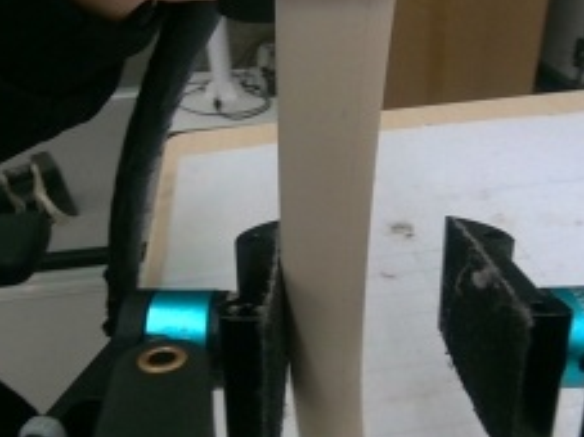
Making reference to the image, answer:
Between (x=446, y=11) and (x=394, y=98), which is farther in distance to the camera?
(x=394, y=98)

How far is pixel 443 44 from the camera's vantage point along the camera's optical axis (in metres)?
1.855

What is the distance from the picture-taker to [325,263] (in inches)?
3.50

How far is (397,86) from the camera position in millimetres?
1920

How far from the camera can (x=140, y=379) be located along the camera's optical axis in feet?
0.212

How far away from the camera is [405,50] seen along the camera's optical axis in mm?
1857

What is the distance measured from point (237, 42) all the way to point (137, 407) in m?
2.495

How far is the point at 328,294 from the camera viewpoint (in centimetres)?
9.1

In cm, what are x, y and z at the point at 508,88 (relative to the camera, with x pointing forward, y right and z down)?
(195.4, 75.8, -45.4)

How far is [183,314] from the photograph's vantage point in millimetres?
80

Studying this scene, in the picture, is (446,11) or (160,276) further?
(446,11)

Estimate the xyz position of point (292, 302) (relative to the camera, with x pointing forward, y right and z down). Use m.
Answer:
(0.093, 0.000, 0.014)

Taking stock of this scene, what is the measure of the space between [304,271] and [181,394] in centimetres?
3.4

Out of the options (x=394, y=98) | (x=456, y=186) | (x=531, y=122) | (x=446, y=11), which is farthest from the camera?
(x=394, y=98)

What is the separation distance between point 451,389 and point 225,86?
2.019 metres

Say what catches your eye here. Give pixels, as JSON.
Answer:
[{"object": "handle", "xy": [325, 196]}]

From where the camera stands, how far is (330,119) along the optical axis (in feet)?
0.256

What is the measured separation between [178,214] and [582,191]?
316mm
